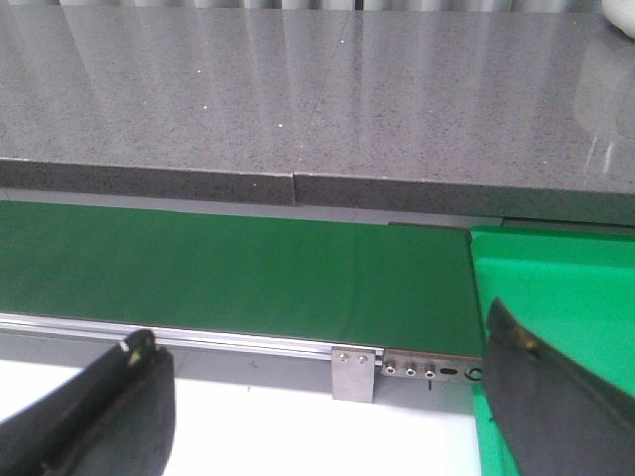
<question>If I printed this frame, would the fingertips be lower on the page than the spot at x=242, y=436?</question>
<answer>No.</answer>
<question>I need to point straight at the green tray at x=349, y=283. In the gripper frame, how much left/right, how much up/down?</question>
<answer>Move the gripper 1.0in to the right and 4.9in down.</answer>
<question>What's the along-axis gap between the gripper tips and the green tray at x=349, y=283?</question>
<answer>About 11.1in, forward only.</answer>
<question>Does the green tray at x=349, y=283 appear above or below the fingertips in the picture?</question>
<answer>In the picture, the green tray at x=349, y=283 is above the fingertips.</answer>
